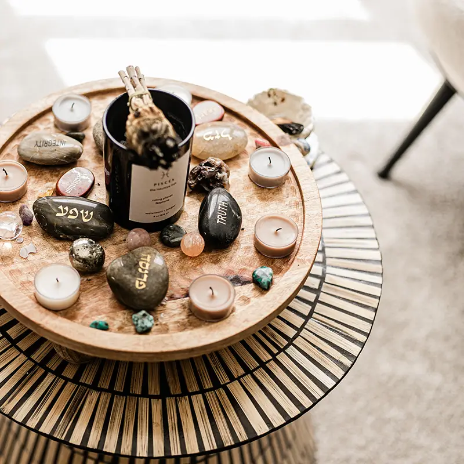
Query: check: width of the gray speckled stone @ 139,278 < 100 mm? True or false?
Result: True
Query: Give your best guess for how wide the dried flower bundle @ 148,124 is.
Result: 32 mm
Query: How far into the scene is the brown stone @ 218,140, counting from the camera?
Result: 797 mm
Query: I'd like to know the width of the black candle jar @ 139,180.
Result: 71 mm
